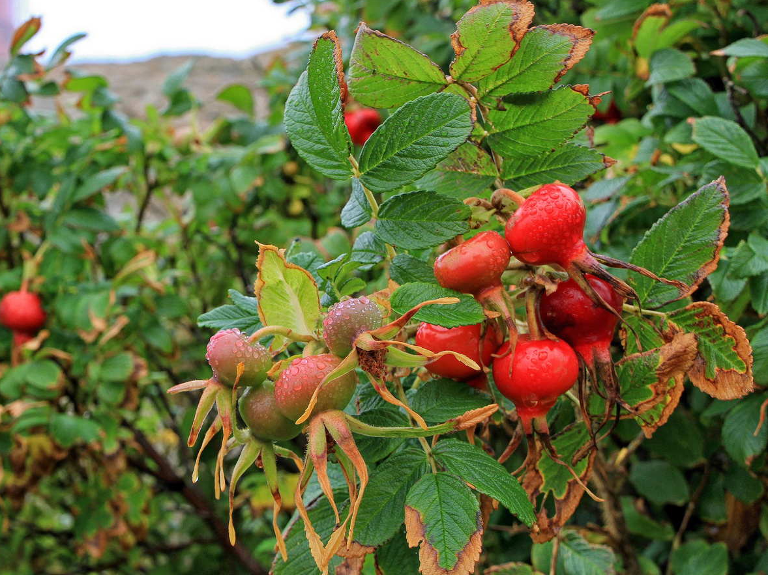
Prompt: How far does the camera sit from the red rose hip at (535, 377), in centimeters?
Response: 25.9

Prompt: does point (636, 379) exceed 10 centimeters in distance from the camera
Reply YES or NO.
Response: YES

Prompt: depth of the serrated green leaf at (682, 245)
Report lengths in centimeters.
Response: 28.4

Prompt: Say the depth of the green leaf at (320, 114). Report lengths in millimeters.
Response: 283

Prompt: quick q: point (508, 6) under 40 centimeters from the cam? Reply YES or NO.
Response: YES

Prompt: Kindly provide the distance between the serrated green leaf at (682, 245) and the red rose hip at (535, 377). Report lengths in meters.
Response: 0.067

